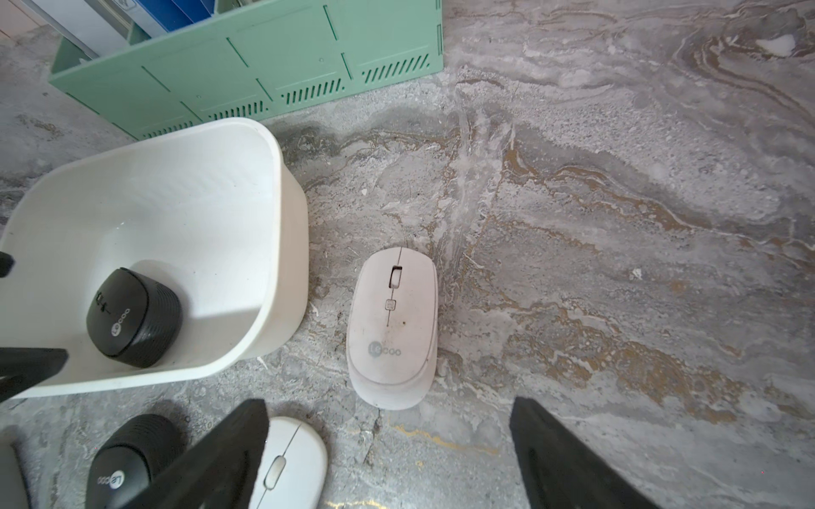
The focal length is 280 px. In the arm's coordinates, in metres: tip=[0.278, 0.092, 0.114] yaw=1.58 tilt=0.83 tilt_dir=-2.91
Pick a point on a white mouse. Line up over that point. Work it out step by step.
White mouse: at (392, 348)
Spot straight below the gripper: (425, 389)
Error right in the picture ≈ -0.018 m
Error up in the picture ≈ 0.021 m
Picture right, in the arm's axes = (cos(yaw), sin(yaw)) = (cos(1.58), sin(1.58)) = (-0.009, 1.000)
Picture up, in the arm's axes = (-sin(yaw), cos(yaw)) = (-1.000, -0.009)
Move = error right × picture right + error up × picture up = -0.018 × (-0.009, 1.000) + 0.021 × (-1.000, -0.009) = (-0.021, -0.018) m
New position = tip + move = (0.278, 0.092) + (-0.021, -0.018) = (0.257, 0.074) m
Distance to move = √((-0.021)² + (-0.018)²) = 0.028 m
Lined up before moving (within 0.02 m)? 0.028 ≥ 0.02, so no
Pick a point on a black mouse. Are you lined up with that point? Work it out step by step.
Black mouse: at (142, 448)
Spot straight below the gripper: (425, 389)
Error right in the picture ≈ -0.193 m
Error up in the picture ≈ -0.040 m
Picture right, in the arm's axes = (cos(yaw), sin(yaw)) = (cos(1.58), sin(1.58)) = (-0.009, 1.000)
Picture up, in the arm's axes = (-sin(yaw), cos(yaw)) = (-1.000, -0.009)
Move = error right × picture right + error up × picture up = -0.193 × (-0.009, 1.000) + (-0.040) × (-1.000, -0.009) = (0.042, -0.193) m
New position = tip + move = (0.278, 0.092) + (0.042, -0.193) = (0.320, -0.101) m
Distance to move = √(0.042² + (-0.193)²) = 0.198 m
Lined up (within 0.02 m)? 0.198 ≥ 0.02, so no
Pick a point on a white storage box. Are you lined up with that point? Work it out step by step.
White storage box: at (185, 207)
Spot straight below the gripper: (425, 389)
Error right in the picture ≈ -0.234 m
Error up in the picture ≈ 0.145 m
Picture right, in the arm's axes = (cos(yaw), sin(yaw)) = (cos(1.58), sin(1.58)) = (-0.009, 1.000)
Picture up, in the arm's axes = (-sin(yaw), cos(yaw)) = (-1.000, -0.009)
Move = error right × picture right + error up × picture up = -0.234 × (-0.009, 1.000) + 0.145 × (-1.000, -0.009) = (-0.143, -0.235) m
New position = tip + move = (0.278, 0.092) + (-0.143, -0.235) = (0.135, -0.143) m
Distance to move = √((-0.143)² + (-0.235)²) = 0.275 m
Lined up (within 0.02 m)? 0.275 ≥ 0.02, so no
